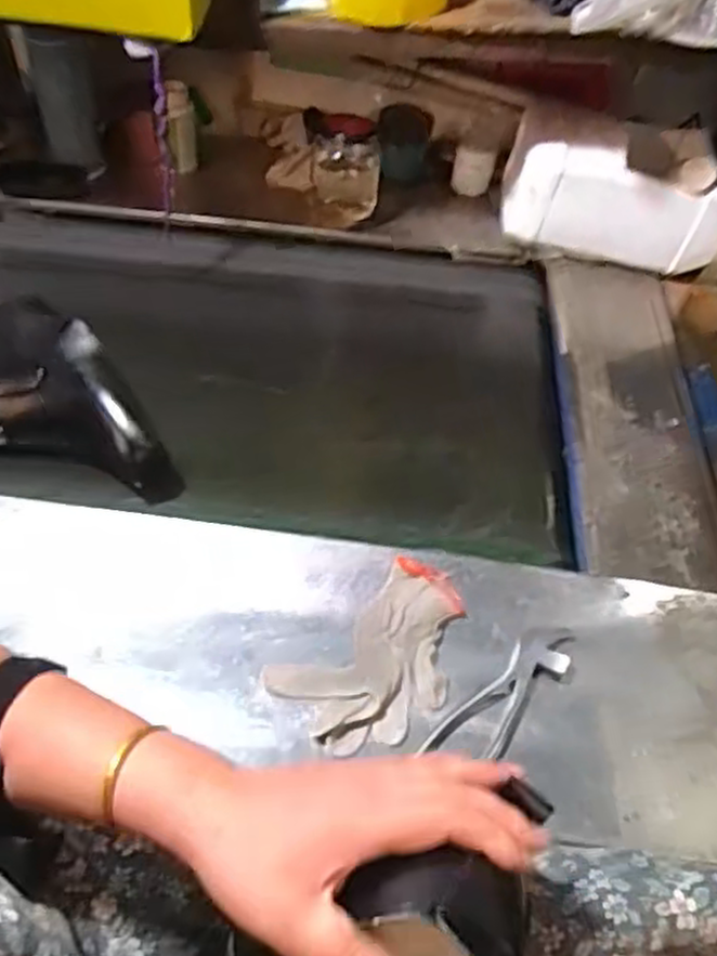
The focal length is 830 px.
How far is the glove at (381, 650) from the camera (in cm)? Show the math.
Edge pixels: (309, 732), (462, 601)
Actual size: about 15.5 cm
Apparent size = sqrt((462 - 309)^2 + (732 - 601)^2) = 201 px
Distance from the camera = focal length * actual size / apparent size = 830 * 15.5 / 201 = 64.0 cm
